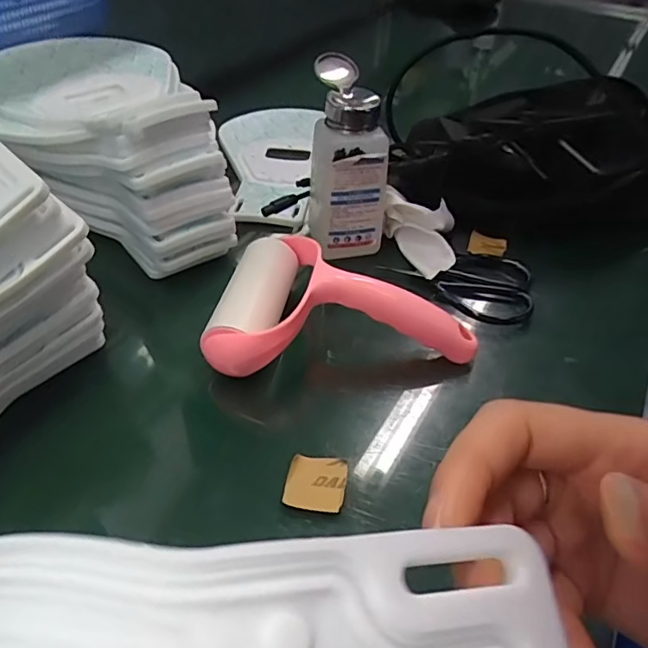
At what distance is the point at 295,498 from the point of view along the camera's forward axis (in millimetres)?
290

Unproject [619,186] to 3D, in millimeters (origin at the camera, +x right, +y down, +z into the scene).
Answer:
(257, -120, 467)

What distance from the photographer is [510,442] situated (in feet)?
0.439

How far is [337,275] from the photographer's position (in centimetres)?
34.8

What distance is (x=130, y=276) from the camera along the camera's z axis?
47.3 cm

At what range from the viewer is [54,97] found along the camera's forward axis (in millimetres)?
431

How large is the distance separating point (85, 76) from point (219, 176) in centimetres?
18.6

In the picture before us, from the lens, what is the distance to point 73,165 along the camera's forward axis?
404mm

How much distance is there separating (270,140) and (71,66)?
0.213 m

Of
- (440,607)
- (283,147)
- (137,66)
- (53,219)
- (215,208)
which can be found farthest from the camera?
(283,147)

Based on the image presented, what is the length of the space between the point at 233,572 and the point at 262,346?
0.239 m

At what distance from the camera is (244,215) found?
47.7 cm

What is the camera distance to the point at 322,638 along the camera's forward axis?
91 millimetres

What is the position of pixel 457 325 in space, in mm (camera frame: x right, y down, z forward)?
(89, 1, 359)

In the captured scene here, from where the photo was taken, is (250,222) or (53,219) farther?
(250,222)

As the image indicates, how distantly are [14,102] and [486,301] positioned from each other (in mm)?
408

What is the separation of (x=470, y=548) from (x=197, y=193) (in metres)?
0.337

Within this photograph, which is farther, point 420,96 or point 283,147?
point 420,96

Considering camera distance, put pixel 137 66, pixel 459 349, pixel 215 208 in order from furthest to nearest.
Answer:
1. pixel 137 66
2. pixel 215 208
3. pixel 459 349

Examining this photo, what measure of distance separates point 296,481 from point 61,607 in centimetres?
21.2

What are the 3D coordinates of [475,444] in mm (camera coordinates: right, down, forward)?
(36, 29, 130)

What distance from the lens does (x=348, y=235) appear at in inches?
16.95

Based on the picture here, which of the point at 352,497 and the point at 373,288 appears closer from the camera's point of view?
the point at 352,497
